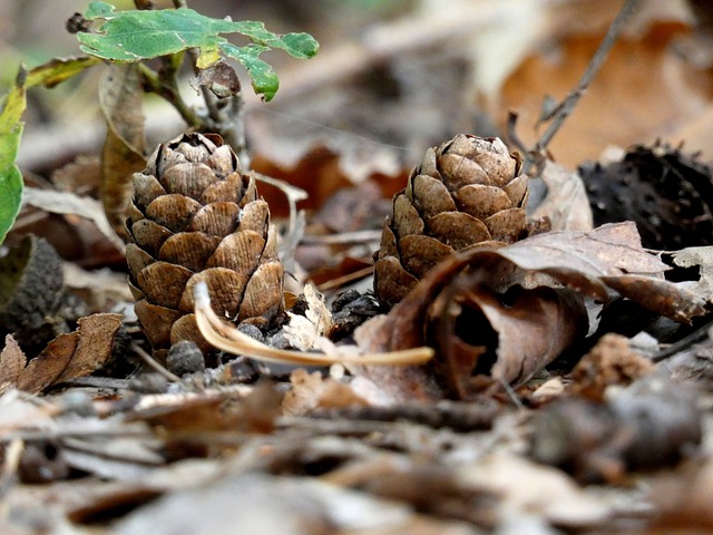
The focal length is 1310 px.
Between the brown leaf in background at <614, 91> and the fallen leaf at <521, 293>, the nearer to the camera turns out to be the fallen leaf.
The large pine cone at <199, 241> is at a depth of 131 millimetres.
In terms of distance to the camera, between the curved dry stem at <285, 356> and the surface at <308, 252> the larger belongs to the surface at <308, 252>.
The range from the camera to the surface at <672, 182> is 157 millimetres.
